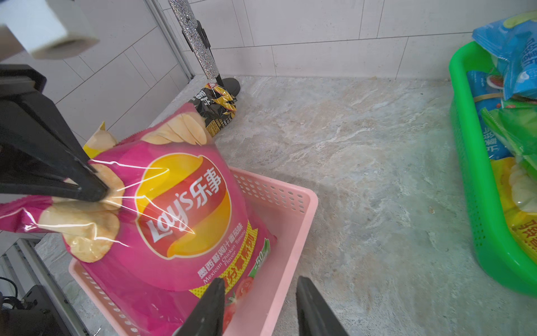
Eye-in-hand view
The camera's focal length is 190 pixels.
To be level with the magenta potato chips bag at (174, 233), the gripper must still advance 0.066 meters.
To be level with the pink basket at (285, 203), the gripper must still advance 0.208 meters.
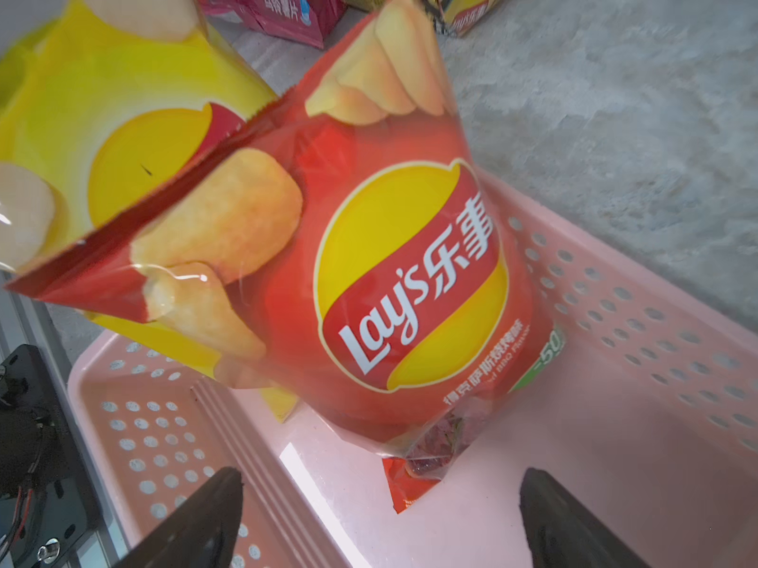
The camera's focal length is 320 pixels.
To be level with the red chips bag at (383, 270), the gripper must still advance 0.040 meters.
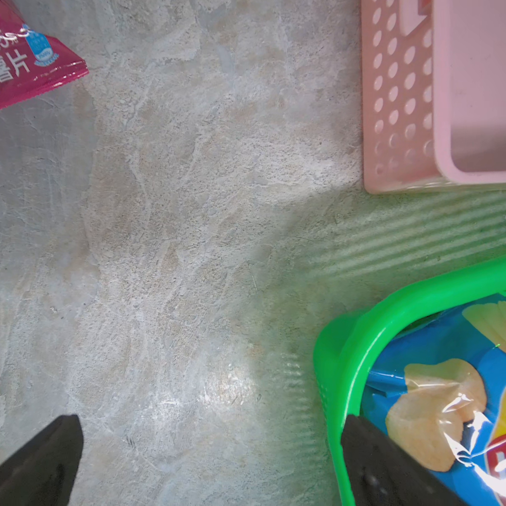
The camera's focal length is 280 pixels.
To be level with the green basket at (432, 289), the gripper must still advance 0.060 meters.
